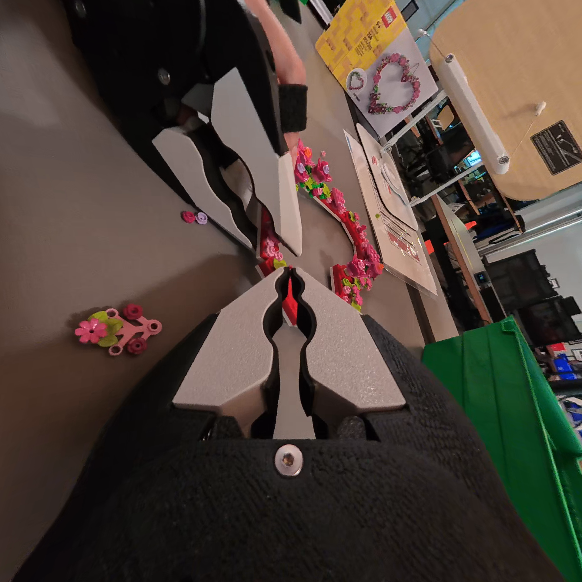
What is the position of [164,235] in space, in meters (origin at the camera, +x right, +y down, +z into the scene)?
(-0.074, -0.032, 0.143)

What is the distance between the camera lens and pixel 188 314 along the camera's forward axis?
0.448 ft

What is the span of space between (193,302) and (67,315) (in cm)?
5.4

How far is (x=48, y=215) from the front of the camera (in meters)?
0.110

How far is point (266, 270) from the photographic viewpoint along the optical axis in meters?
0.160

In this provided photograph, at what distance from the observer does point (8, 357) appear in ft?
0.287

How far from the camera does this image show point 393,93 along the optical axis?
540 mm

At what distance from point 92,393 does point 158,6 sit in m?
0.160

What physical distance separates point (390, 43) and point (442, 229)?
4.434ft

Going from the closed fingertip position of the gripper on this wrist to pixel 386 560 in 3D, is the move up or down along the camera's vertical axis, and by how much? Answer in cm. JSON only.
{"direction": "down", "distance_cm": 5.6}

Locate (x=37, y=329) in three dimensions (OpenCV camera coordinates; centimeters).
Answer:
(-9.8, 1.5, 9.5)

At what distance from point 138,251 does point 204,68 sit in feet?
0.314

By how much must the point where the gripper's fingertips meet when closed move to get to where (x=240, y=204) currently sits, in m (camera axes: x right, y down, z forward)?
(-0.033, -0.044, 0.010)

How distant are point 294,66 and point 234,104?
0.046m

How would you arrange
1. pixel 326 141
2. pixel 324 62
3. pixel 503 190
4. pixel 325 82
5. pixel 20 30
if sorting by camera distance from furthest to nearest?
pixel 324 62, pixel 325 82, pixel 503 190, pixel 326 141, pixel 20 30

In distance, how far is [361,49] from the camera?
1.602ft

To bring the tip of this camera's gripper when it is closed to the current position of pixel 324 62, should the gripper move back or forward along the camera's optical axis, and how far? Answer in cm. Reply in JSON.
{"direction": "forward", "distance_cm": 36.2}

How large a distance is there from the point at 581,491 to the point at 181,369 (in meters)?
0.455

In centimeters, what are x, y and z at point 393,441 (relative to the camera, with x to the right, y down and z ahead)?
(2.4, 3.5, 5.7)

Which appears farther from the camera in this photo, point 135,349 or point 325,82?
point 325,82

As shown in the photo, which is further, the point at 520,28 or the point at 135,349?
the point at 520,28

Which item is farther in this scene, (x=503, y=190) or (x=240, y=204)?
(x=503, y=190)

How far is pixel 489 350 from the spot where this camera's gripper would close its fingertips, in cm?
24.4

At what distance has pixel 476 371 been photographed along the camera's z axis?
0.244 meters

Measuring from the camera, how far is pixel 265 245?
164mm

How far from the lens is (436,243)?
1.616m

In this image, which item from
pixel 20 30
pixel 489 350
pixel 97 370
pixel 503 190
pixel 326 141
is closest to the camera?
pixel 97 370
